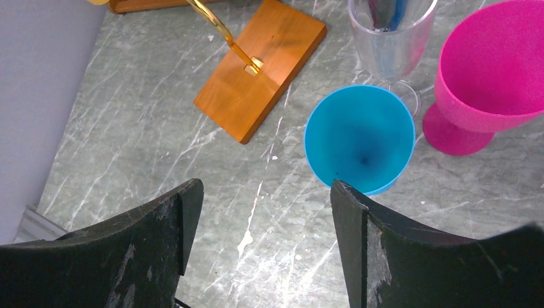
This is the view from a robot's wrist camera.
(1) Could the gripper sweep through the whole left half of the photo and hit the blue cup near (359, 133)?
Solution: no
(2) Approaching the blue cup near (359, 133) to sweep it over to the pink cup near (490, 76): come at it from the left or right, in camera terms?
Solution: left
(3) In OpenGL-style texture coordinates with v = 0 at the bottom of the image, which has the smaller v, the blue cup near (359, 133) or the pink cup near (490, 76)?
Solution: the blue cup
